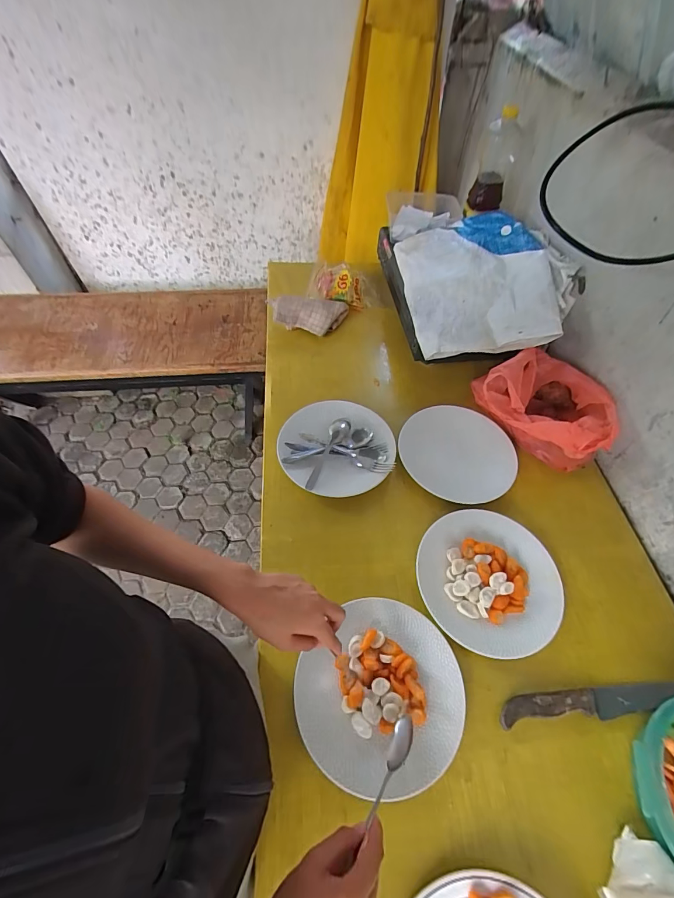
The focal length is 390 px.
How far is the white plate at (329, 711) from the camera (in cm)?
47.0
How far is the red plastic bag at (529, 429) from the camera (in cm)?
70.3
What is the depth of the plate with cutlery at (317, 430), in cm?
68.7
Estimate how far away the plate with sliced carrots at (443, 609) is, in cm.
56.5
